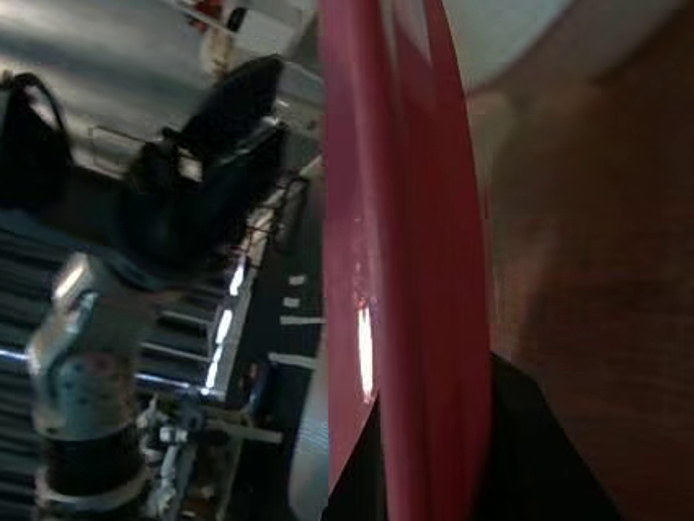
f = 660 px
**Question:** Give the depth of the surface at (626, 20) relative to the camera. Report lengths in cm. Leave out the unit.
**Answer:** 17

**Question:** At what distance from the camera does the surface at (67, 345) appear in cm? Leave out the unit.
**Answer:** 35

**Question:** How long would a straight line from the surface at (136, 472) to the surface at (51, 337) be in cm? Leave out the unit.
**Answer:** 10

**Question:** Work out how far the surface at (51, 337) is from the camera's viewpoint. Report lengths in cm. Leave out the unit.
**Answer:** 36

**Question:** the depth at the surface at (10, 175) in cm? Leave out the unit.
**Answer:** 29

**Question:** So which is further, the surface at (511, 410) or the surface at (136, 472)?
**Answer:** surface at (136, 472)

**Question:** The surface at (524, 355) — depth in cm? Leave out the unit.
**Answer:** 20

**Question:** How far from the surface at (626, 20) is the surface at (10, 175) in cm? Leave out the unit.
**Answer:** 25

